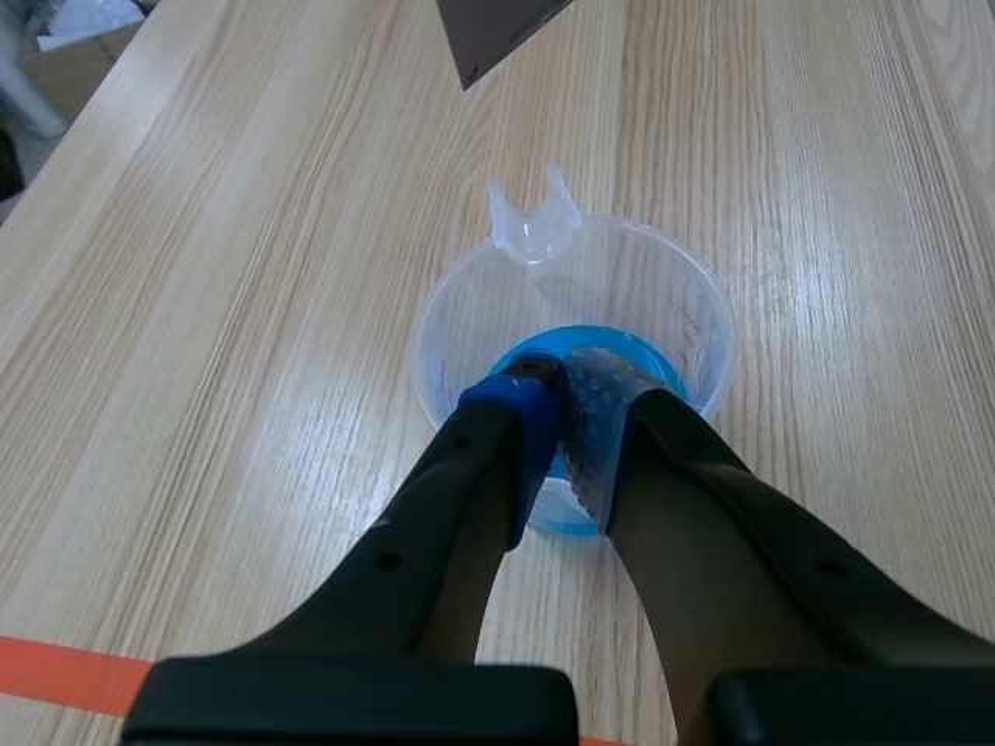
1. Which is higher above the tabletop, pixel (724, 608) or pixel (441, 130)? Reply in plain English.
It's pixel (724, 608).
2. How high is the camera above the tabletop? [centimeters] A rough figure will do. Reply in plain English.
The camera is at 23 cm.
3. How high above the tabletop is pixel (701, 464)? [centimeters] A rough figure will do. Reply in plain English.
Its height is 15 cm.
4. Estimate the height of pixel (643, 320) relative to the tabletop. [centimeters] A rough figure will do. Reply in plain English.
It's 5 cm up.
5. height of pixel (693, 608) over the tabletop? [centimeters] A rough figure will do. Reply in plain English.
Its height is 14 cm.
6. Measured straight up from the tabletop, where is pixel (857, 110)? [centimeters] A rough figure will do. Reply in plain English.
It's 0 cm up.
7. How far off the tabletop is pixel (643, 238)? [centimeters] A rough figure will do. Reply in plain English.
Its height is 9 cm.
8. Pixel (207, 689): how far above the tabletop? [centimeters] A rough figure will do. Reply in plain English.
It's 19 cm up.
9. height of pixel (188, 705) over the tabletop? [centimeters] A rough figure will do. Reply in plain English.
It's 19 cm up.
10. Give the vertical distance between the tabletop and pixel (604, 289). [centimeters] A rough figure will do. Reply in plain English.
Its height is 6 cm.
